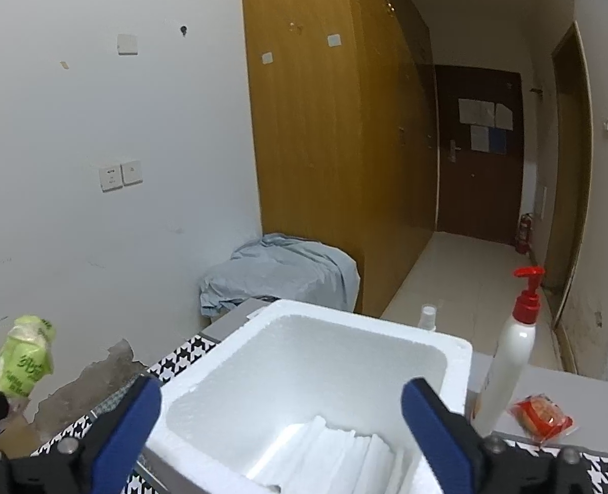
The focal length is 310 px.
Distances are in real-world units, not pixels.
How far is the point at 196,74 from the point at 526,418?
4.948 ft

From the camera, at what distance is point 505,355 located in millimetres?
240

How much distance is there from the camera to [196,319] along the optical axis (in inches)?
53.38

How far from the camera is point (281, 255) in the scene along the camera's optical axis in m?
1.47

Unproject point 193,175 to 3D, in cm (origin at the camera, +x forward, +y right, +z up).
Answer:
(124.8, -46.3, 31.5)

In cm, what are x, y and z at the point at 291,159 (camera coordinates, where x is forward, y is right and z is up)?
(147.2, -5.6, 42.9)

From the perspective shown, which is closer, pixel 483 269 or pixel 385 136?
pixel 385 136

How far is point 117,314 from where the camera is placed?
1.00m

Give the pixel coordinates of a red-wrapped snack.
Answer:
(543, 419)

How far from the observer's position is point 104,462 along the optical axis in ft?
0.17

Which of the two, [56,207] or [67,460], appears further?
[56,207]

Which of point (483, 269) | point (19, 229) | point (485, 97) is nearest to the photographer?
point (19, 229)

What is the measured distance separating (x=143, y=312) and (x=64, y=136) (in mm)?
746

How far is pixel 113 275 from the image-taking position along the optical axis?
97.7cm

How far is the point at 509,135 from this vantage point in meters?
2.79

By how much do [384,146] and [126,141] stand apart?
1.21 metres

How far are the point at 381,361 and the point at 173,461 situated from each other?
0.17 metres

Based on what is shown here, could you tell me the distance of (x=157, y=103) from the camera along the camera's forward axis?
3.384ft

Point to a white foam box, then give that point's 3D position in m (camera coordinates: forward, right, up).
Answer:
(457, 353), at (0.189, 0.109, -0.070)
